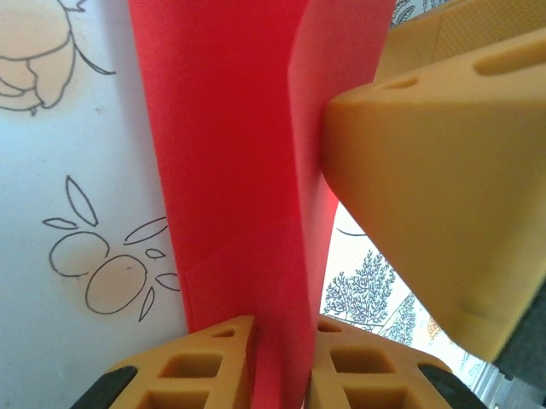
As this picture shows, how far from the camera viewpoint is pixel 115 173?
0.208 ft

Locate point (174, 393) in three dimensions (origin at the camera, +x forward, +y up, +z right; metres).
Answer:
(0.059, -0.033, -0.017)

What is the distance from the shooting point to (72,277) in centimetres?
6.2

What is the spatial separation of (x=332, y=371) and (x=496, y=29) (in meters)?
0.090

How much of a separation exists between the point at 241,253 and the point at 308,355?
0.026m

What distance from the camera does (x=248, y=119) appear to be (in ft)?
0.222

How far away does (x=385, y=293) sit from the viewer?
5.60 inches

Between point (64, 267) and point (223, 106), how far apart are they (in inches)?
1.68

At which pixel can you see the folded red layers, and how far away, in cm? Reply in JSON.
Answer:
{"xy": [240, 170], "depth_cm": 7.1}

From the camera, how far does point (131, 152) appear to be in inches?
2.54

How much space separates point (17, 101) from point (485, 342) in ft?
0.243

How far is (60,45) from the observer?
54 millimetres

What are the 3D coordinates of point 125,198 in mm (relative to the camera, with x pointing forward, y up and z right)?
(66, 1, -28)

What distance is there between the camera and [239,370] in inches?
2.48

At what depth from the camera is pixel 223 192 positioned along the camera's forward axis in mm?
73

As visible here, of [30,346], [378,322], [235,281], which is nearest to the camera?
[30,346]

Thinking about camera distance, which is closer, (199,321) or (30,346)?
(30,346)
